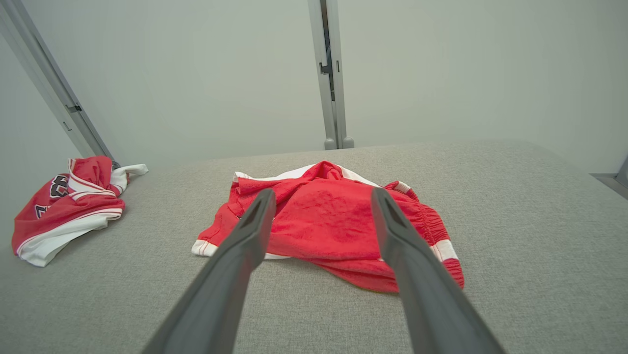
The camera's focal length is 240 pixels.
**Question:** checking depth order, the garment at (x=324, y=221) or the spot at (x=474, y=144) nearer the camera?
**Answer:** The garment at (x=324, y=221)

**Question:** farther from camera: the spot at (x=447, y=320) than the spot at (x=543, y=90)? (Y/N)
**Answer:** N

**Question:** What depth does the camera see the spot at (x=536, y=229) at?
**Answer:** 28.6 cm

